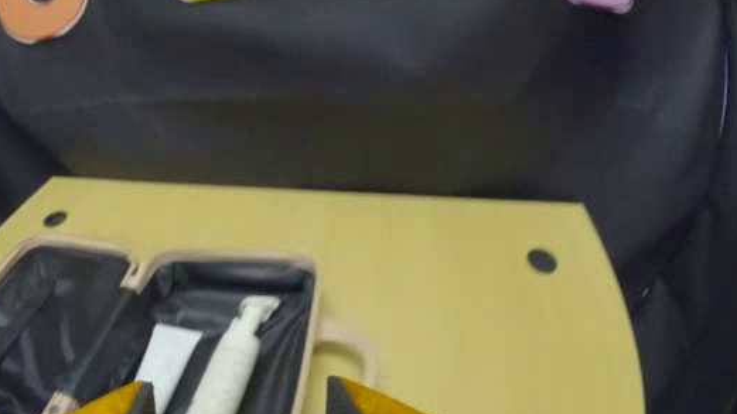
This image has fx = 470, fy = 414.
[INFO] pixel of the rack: No rack in this image
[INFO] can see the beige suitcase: YES
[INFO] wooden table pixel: (459, 310)
